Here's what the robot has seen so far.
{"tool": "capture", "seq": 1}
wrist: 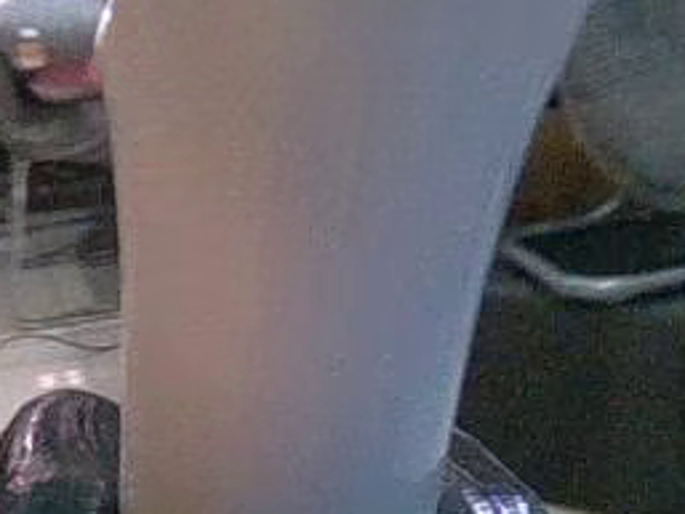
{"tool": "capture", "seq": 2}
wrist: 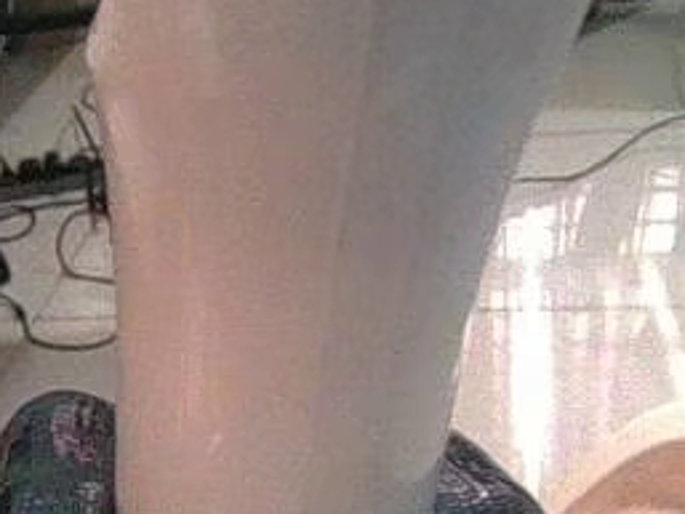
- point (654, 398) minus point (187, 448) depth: 1158 mm
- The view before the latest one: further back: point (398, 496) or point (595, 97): Point (595, 97)
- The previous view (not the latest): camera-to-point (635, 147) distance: 1220 mm
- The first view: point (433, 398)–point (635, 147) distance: 1200 mm
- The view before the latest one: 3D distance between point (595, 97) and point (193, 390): 1176 mm
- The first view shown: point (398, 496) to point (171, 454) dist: 13 mm
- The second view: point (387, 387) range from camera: 61 mm
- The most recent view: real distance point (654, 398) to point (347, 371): 1216 mm
